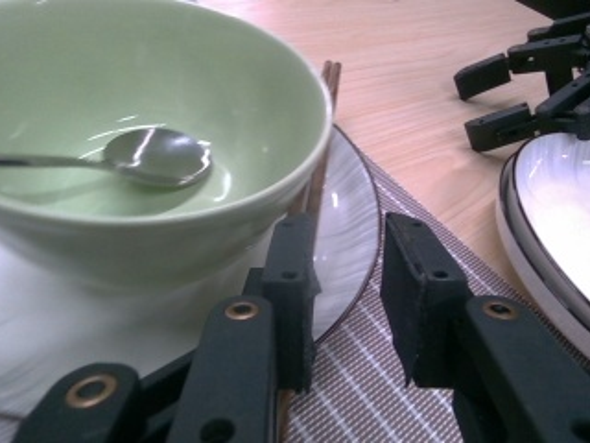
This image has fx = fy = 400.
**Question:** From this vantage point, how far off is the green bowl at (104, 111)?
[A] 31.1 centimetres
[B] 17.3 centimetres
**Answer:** [B] 17.3 centimetres

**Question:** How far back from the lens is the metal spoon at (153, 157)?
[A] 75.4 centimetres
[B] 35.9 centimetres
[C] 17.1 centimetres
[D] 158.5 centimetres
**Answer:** [C] 17.1 centimetres

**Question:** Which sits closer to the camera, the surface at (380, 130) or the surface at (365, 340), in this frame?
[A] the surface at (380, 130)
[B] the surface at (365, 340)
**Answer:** [B] the surface at (365, 340)

